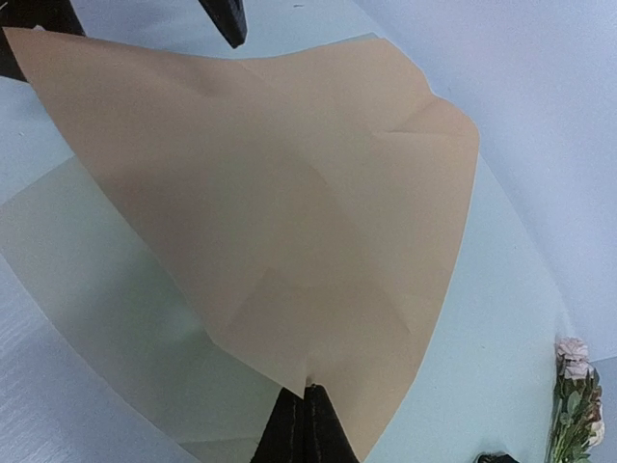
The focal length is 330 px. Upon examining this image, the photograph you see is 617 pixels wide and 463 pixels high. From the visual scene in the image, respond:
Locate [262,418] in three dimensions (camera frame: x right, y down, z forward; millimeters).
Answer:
(-23, 109, 173)

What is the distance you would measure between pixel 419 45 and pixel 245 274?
0.551 m

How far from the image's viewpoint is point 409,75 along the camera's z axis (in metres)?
0.473

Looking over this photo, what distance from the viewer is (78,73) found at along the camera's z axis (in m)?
0.185

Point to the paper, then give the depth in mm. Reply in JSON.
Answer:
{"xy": [290, 193], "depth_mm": 247}

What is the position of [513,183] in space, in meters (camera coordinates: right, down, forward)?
(0.405, -0.093, 0.544)

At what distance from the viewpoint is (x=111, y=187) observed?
17.5cm

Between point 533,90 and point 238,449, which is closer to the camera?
point 238,449

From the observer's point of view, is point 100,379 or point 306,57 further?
point 306,57

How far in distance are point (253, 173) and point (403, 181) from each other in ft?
0.574

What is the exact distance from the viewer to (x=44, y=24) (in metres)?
0.119

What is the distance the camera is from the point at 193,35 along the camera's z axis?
257 millimetres

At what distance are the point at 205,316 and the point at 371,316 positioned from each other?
0.127 metres

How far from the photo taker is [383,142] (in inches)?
13.59

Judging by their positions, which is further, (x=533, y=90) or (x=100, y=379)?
(x=533, y=90)

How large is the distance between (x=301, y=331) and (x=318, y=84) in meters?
0.247

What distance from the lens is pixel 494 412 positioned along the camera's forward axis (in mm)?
291

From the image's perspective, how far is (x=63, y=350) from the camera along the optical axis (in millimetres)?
130
